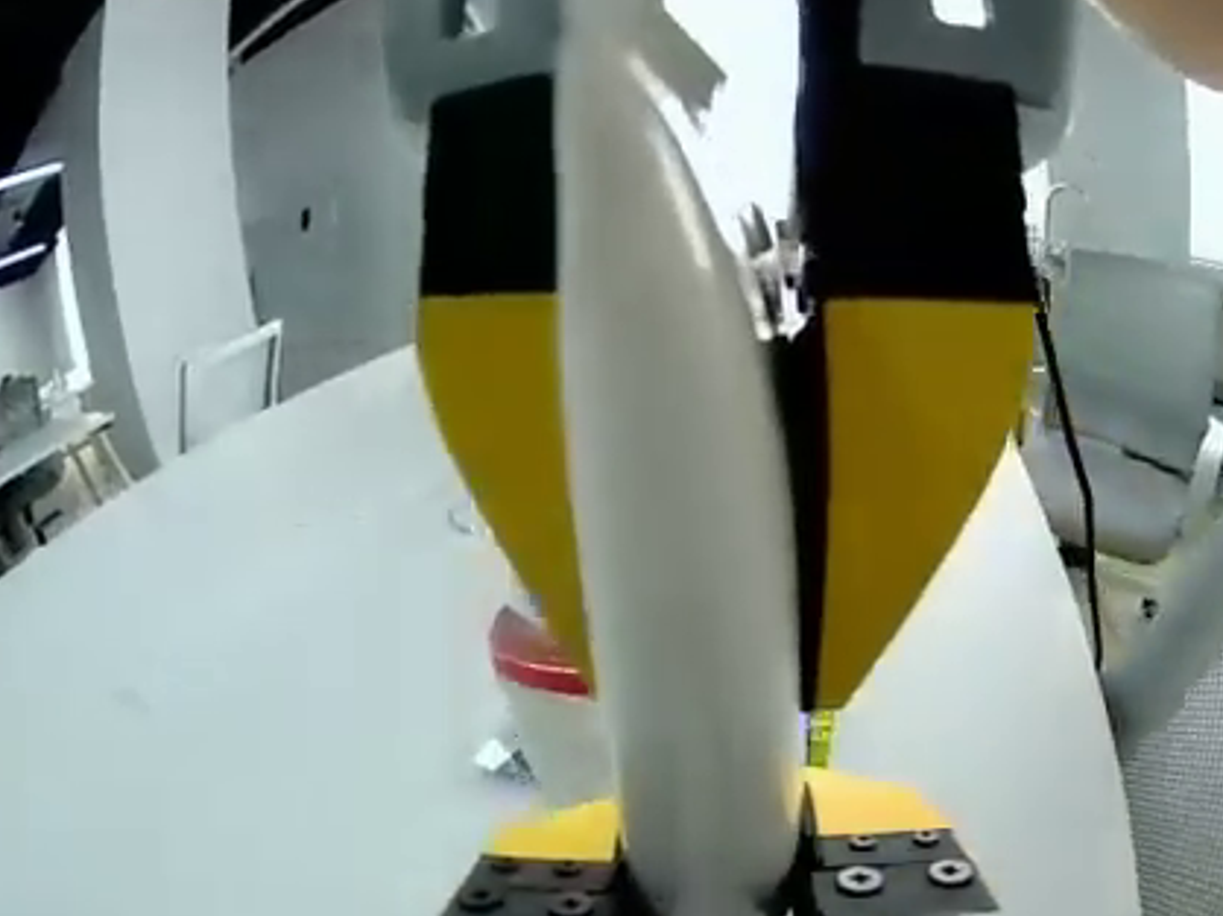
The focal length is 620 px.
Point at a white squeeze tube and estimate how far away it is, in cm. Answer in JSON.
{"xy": [671, 414], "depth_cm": 4.5}
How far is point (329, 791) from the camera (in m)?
0.241
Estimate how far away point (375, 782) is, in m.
0.250
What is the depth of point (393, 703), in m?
0.301
